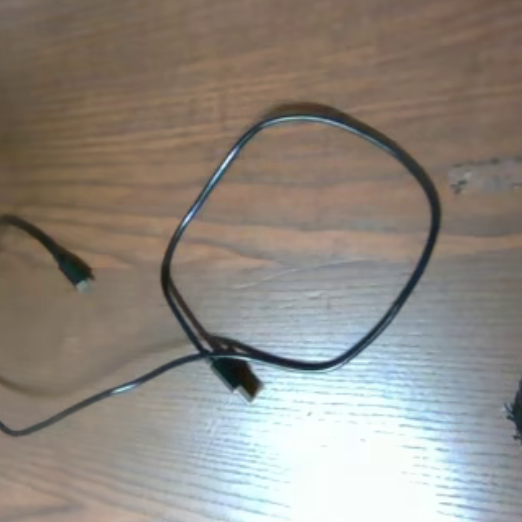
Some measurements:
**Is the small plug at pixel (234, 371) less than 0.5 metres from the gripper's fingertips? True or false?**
True

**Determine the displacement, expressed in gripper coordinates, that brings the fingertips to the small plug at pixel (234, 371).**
Left: 0.002 metres, down: 0.148 metres, forward: 0.198 metres

